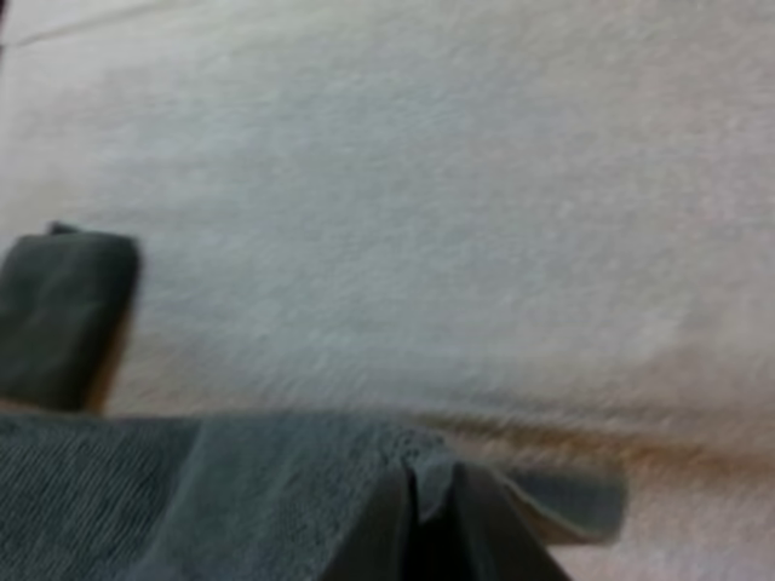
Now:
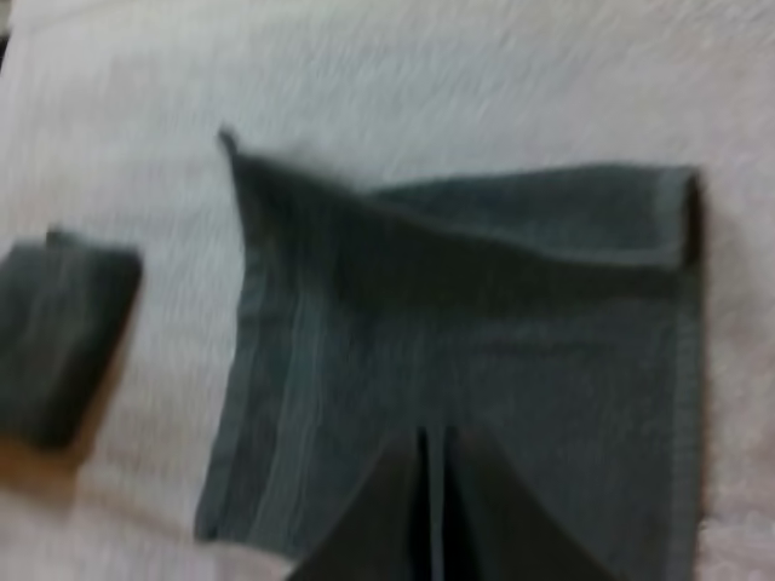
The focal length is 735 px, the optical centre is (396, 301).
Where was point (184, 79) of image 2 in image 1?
[175, 90]
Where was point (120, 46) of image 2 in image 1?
[113, 60]
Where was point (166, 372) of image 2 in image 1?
[169, 343]
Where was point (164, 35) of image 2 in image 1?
[154, 51]
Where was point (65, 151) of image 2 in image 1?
[64, 154]
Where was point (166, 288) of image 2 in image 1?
[166, 271]
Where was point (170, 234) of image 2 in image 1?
[167, 224]
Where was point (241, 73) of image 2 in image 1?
[228, 84]
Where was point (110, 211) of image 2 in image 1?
[110, 206]
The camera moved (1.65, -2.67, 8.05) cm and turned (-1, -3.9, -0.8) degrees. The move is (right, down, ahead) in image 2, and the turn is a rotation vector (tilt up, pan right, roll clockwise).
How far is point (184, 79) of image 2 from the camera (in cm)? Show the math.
Same point in image 1: (175, 90)
Lens distortion: small
Without the rotation = (175, 90) rotated by (1, 3.9, 0.8) degrees = (231, 77)
Shift in x = 231 − 184 = 47 px
Pixels from centre = 231 − 396 = -165 px
Depth = (focal length × move right − pixels from centre × move ahead) ÷ shift = (735 × 1.65 − (-165) × 8.05) ÷ 47 = (1212.75 − (-1328.25)) ÷ 47 = 2541 ÷ 47 = 54.1 cm
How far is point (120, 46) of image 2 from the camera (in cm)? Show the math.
Same point in image 1: (113, 60)
Lens distortion: small
Without the rotation = (113, 60) rotated by (1, 3.9, 0.8) degrees = (171, 48)
Shift in x = 171 − 120 = 51 px
Pixels from centre = 171 − 396 = -225 px
Depth = (focal length × move right − pixels from centre × move ahead) ÷ shift = (735 × 1.65 − (-225) × 8.05) ÷ 51 = (1212.75 − (-1811.25)) ÷ 51 = 3024 ÷ 51 = 59.3 cm
